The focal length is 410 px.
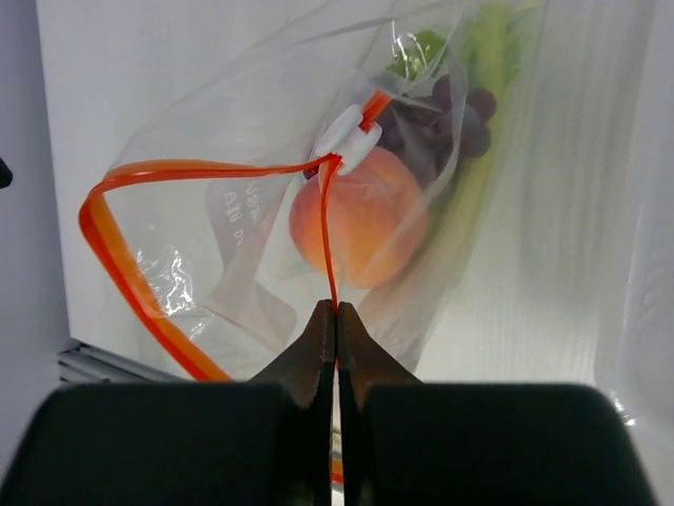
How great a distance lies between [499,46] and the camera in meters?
0.285

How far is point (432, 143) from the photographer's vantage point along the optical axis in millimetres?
305

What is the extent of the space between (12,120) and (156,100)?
12.39 inches

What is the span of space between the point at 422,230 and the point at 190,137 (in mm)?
301

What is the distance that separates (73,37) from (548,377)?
2.290 feet

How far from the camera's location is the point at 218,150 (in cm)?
43.9

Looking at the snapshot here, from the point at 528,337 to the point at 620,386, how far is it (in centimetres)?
6.4

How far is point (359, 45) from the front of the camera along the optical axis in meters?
0.340

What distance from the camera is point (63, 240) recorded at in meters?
0.647

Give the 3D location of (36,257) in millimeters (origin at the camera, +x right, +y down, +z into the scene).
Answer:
(-498, 0, 666)

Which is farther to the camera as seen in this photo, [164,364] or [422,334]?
[164,364]

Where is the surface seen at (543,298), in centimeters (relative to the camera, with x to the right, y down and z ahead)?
(14.4, 2.9, 29.1)

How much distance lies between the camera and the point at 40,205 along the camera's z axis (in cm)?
66.2

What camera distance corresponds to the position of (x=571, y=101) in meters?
0.267

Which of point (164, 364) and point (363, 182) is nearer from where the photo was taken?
point (363, 182)

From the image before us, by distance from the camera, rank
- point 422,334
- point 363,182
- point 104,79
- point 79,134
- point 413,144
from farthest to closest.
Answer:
point 79,134 > point 104,79 > point 422,334 > point 413,144 > point 363,182

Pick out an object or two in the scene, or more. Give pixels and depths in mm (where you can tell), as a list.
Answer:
- white slider (348, 137)
- long pale-green stalks (493, 47): 287 mm
- round orange-pink peach-like fruit (358, 221): 256 mm
- thin orange-red zipper (190, 166)
- dark red grapes (468, 111): 300 mm

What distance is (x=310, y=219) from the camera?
0.253 metres
